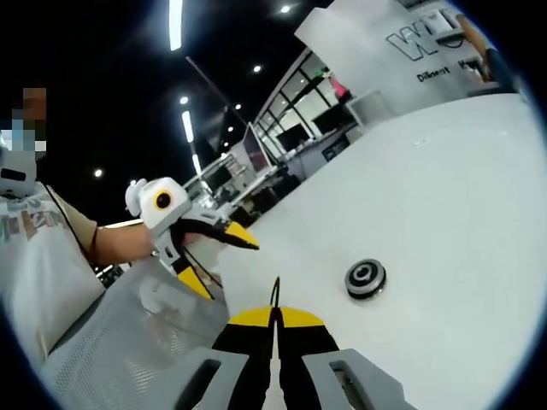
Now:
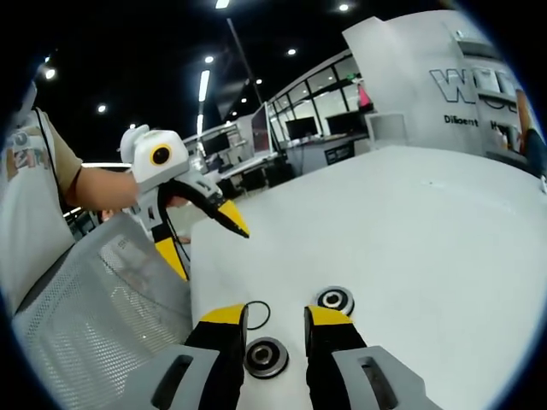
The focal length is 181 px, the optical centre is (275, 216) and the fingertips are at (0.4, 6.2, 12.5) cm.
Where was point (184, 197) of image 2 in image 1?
[195, 232]
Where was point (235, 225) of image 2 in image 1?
[244, 241]
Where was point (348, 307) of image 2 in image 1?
[378, 277]
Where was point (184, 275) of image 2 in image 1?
[209, 296]
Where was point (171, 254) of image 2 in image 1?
[194, 282]
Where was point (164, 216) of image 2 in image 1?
[181, 251]
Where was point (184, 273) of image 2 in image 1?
[209, 295]
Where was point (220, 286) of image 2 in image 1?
[249, 297]
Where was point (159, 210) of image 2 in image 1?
[175, 247]
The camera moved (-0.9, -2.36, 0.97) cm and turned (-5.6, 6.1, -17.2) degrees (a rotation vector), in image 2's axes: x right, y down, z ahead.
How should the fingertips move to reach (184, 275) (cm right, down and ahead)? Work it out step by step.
Same point in image 1: (209, 296)
Lens distortion: too large to triangulate
Depth by eye ≈ 15.1 cm
Right of the camera ≈ -8.8 cm
Down from the camera ≈ 5.6 cm
From the fingertips = (right, down, depth) - fingertips = (-8.8, 5.6, 15.1) - (0.4, 6.2, 12.5) = (-9.2, -0.6, 2.6) cm
Is that point where the fingertips would close? no
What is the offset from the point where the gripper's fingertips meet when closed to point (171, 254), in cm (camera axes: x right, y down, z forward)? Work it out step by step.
Same point in image 1: (194, 282)
Lens distortion: too large to triangulate
Depth by eye ≈ 15.5 cm
Right of the camera ≈ -10.3 cm
Down from the camera ≈ 3.8 cm
From the fingertips = (right, down, depth) - fingertips = (-10.3, 3.8, 15.5) - (0.4, 6.2, 12.5) = (-10.7, -2.4, 3.0) cm
Is that point where the fingertips would close? no
